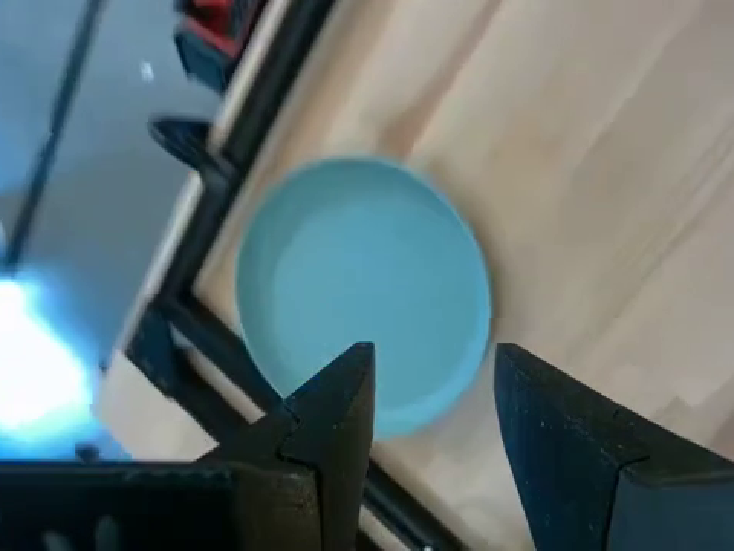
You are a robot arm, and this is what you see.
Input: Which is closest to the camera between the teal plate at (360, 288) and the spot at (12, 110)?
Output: The teal plate at (360, 288)
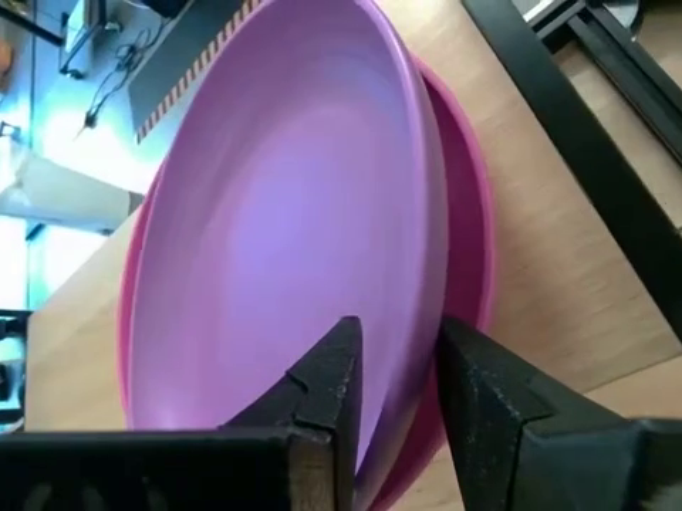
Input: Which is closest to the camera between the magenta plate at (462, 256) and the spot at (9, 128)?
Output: The magenta plate at (462, 256)
